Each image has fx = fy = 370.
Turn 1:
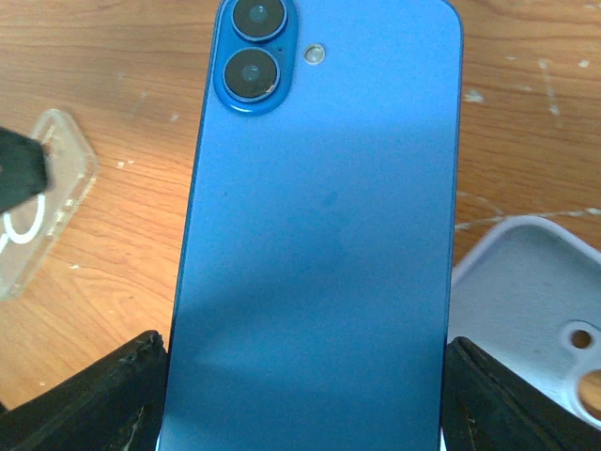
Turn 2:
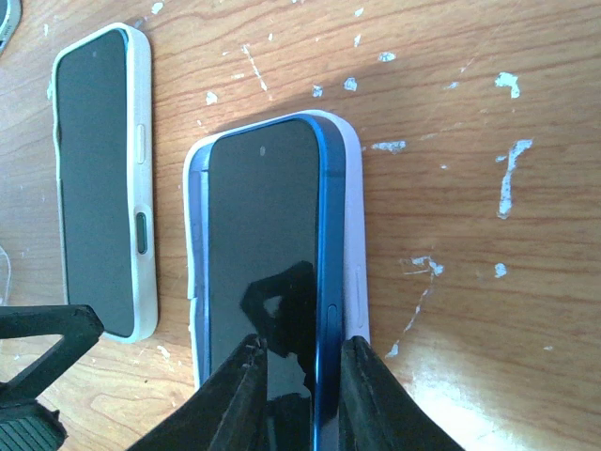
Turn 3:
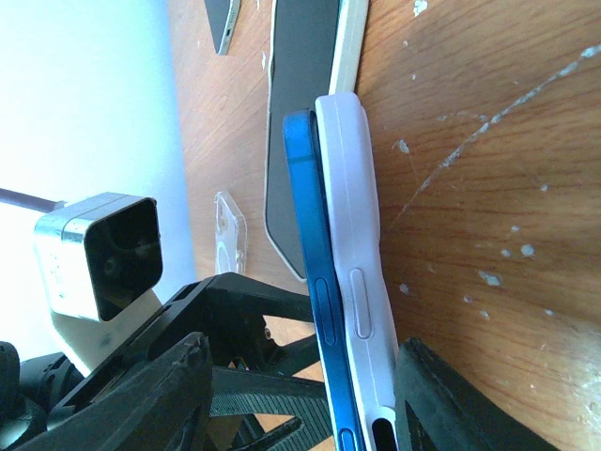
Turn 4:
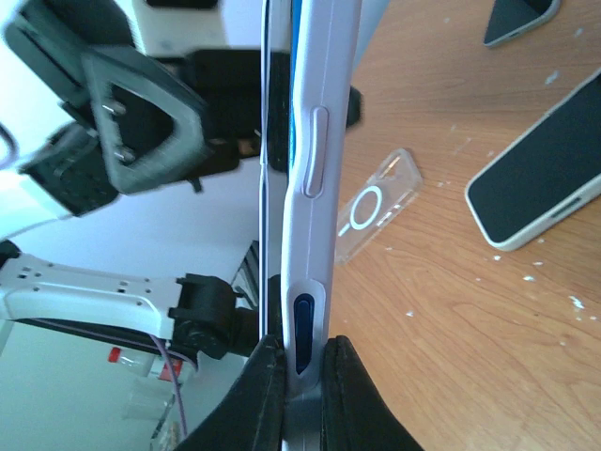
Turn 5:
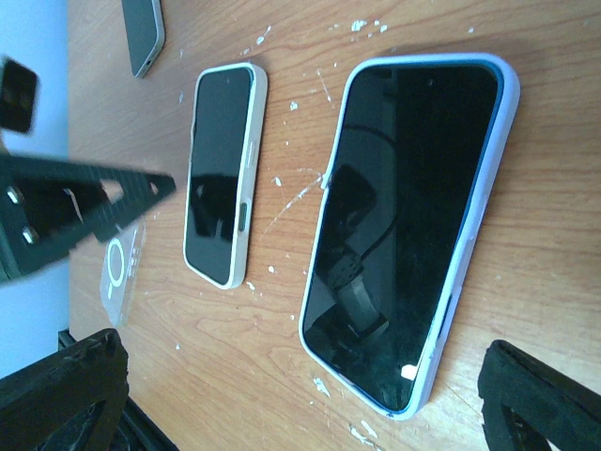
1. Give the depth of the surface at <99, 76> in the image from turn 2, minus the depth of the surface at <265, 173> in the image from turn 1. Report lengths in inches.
3.3 inches
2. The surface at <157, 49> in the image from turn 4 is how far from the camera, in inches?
7.8 inches
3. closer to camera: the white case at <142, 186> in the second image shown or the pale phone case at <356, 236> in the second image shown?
the pale phone case
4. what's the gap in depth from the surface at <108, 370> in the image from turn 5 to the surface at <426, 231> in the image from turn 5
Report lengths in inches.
2.3 inches
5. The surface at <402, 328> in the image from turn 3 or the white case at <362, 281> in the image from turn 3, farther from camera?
the surface at <402, 328> in the image from turn 3
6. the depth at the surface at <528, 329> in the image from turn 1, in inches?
5.1 inches
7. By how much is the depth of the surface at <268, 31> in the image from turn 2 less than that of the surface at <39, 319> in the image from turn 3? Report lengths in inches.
18.9 inches
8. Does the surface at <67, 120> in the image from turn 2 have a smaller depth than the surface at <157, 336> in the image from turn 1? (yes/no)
no
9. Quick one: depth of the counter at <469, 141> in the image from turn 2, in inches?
3.9 inches
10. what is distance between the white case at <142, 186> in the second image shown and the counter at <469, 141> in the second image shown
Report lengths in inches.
5.4 inches
